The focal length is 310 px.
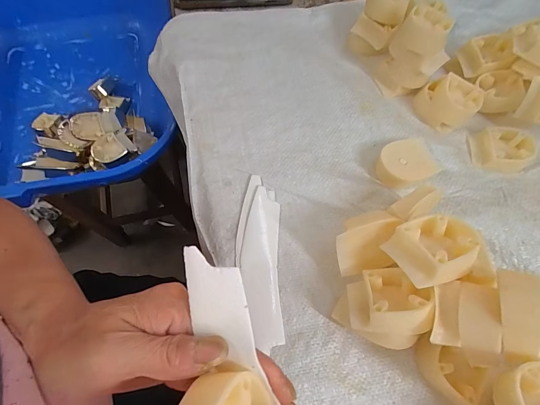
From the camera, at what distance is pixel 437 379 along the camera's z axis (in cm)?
24.6

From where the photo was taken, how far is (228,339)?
0.484 ft

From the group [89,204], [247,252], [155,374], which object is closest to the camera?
[155,374]

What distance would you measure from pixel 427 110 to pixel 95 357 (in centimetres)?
39.6

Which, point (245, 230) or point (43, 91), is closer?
point (245, 230)

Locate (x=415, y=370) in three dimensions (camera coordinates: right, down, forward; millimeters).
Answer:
(123, 142, 261)

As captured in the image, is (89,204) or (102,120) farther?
(89,204)

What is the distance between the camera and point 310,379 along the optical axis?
251 mm

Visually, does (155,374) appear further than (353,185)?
No

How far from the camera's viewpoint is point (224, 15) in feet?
1.346

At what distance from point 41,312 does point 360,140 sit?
325 mm

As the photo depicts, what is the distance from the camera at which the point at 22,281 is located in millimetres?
191

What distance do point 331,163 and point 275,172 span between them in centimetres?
6.4

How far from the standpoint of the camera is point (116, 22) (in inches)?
30.01

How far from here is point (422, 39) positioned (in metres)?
0.326

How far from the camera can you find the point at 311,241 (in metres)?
0.301

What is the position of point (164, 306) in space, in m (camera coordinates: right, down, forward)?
(-0.054, 0.053, 0.155)

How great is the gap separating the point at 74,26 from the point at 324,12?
2.106 ft

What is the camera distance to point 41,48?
693mm

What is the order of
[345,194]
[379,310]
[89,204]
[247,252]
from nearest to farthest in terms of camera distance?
[379,310] < [247,252] < [345,194] < [89,204]

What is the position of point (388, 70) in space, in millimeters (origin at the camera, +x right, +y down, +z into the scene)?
(145, -162, 380)

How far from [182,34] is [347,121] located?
0.763 feet

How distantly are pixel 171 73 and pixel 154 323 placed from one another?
318mm
